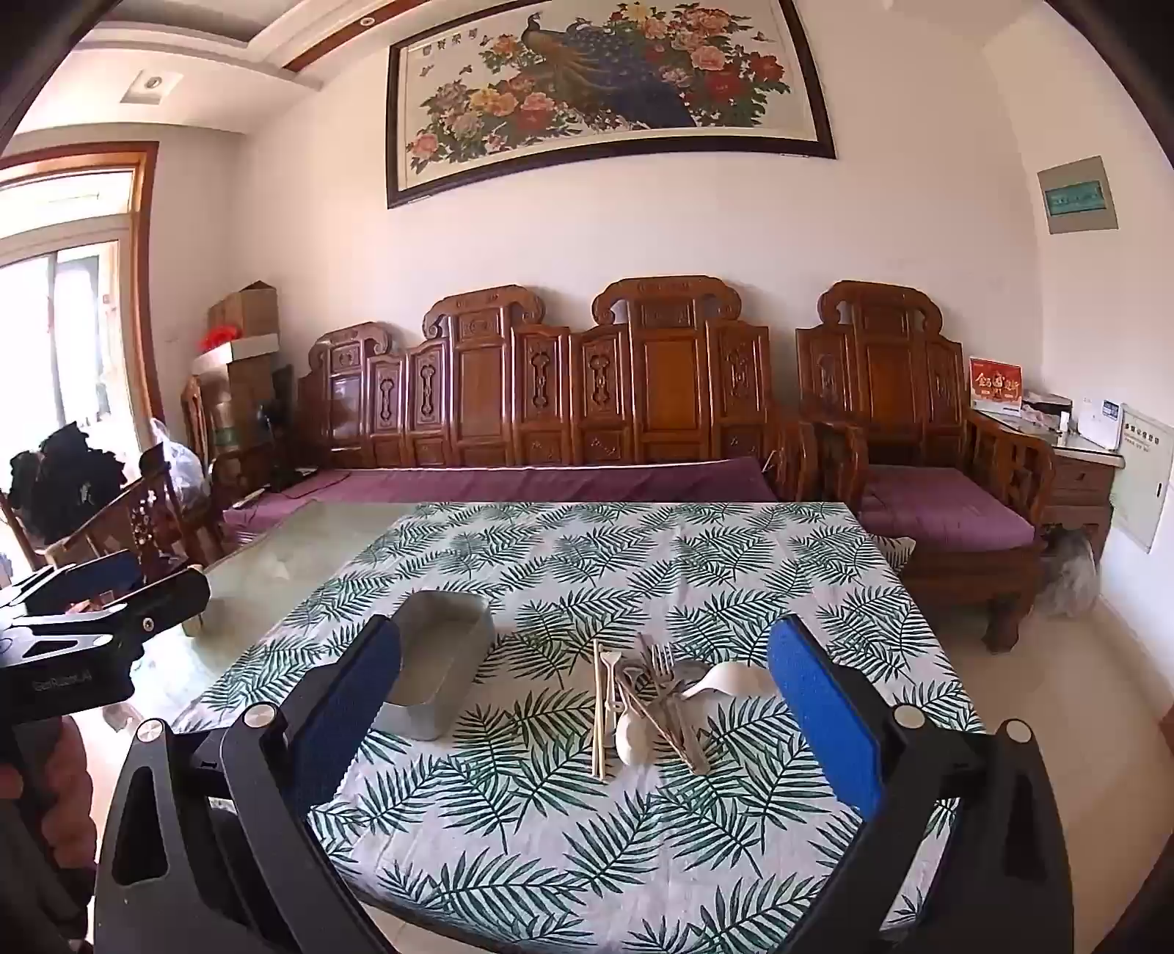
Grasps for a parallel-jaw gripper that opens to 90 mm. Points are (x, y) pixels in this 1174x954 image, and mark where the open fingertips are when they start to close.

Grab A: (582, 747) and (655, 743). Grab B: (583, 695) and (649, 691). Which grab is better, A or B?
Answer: B

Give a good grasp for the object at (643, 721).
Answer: [[586, 703], [647, 698]]

